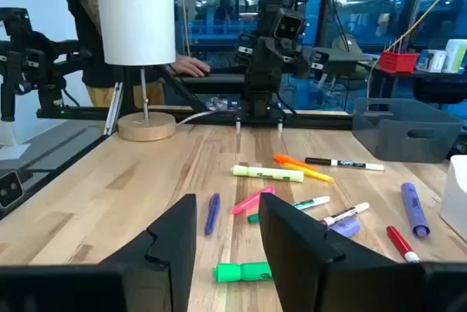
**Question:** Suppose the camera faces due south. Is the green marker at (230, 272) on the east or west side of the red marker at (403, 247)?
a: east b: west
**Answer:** a

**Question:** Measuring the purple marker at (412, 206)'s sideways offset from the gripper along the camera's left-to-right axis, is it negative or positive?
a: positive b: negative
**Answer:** a

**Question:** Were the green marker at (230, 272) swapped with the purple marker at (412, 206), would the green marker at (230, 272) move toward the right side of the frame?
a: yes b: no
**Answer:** a

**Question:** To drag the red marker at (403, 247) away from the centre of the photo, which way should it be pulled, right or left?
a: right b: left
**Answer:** a

